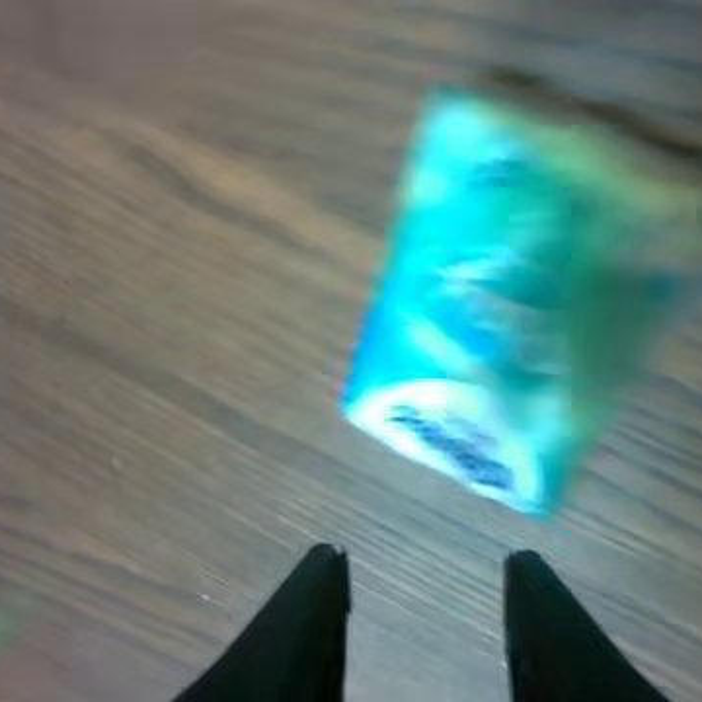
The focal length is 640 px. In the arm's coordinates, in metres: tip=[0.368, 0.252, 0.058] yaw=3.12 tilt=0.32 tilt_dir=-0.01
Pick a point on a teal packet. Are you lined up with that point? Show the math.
Teal packet: pixel (556, 252)
Where the gripper would land: (490, 468)
Error right in the picture ~ 0.009 m
Error up in the picture ~ 0.042 m
Picture right, in the arm's axes = (cos(yaw), sin(yaw)) = (cos(3.12), sin(3.12)) = (-1.000, 0.022)
Picture up, in the arm's axes = (-sin(yaw), cos(yaw)) = (-0.022, -1.000)
Move = error right * picture right + error up * picture up = 0.009 * (-1.000, 0.022) + 0.042 * (-0.022, -1.000) = (-0.010, -0.042) m
Goal = tip + move = (0.368, 0.252) + (-0.010, -0.042) = (0.358, 0.210) m
Distance to move = sqrt((-0.010)**2 + (-0.042)**2) = 0.043 m
Lined up (within 0.02 m)? 0.043 >= 0.02, so no
